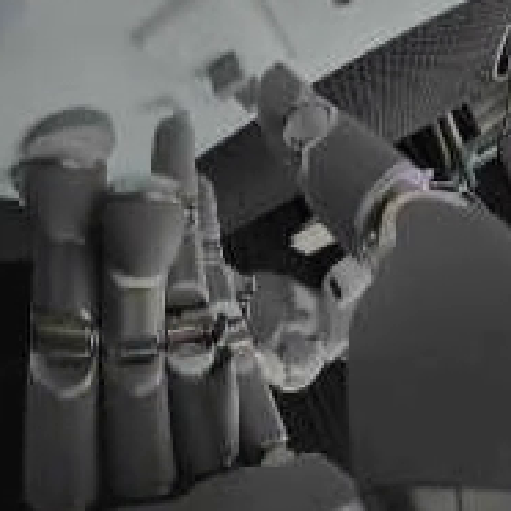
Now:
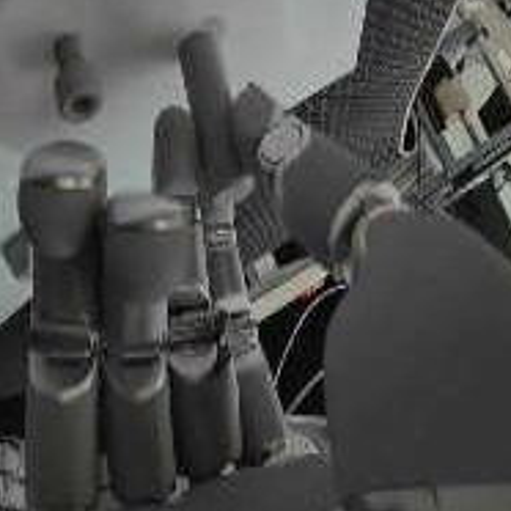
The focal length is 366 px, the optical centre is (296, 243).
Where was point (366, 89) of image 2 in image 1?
[470, 16]
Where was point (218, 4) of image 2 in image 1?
out of view
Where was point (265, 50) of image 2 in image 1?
out of view
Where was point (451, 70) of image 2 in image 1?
out of view
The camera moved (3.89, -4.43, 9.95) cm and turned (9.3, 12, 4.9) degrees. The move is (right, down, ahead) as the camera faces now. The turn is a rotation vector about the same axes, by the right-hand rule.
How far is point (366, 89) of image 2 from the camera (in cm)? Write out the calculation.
In image 1: (470, 16)
Lens distortion: too large to triangulate
Depth: about 28.1 cm
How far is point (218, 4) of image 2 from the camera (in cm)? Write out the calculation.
In image 1: out of view, so can't triangulate
Depth: about 12.2 cm
